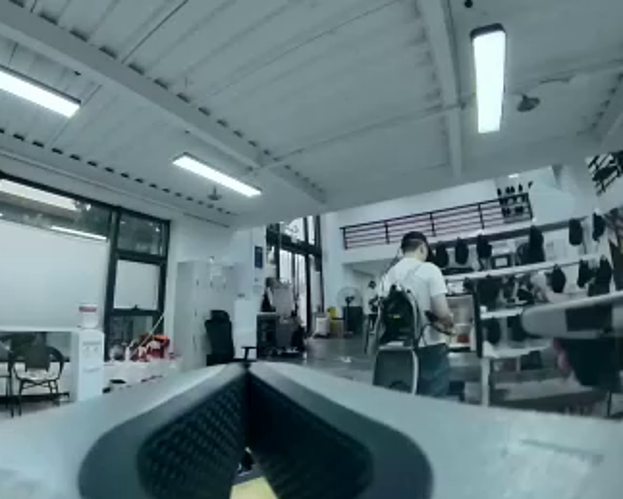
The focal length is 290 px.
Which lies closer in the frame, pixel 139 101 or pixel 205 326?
pixel 139 101

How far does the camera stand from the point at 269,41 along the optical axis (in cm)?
158.0

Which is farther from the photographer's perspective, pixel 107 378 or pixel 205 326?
pixel 205 326

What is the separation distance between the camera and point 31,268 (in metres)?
2.347

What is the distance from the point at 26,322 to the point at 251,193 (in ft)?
9.995

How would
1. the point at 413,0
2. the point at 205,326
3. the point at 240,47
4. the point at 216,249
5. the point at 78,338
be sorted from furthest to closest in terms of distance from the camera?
the point at 216,249, the point at 205,326, the point at 78,338, the point at 240,47, the point at 413,0

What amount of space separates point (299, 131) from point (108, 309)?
3.227m

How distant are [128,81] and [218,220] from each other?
3.360 m

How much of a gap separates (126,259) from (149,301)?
0.731 metres

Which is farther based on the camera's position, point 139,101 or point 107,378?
point 107,378

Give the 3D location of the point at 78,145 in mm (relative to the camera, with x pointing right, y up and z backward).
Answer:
(-2452, 1097, -2324)

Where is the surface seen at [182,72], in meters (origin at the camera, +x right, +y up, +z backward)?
(-0.878, 1.281, -1.706)

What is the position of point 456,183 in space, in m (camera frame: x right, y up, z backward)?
(1.873, 0.793, -3.657)

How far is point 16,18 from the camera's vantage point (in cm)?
77.3

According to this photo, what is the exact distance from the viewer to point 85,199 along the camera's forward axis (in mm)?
2986

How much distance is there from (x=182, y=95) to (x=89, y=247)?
8.068 feet

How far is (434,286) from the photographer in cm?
203.6

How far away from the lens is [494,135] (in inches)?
115.20

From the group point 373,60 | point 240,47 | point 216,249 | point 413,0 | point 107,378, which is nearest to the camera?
point 413,0

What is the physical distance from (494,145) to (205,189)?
372.9 cm

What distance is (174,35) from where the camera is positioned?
4.542ft

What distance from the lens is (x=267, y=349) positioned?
16.766 ft

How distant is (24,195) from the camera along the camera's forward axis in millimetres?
2259
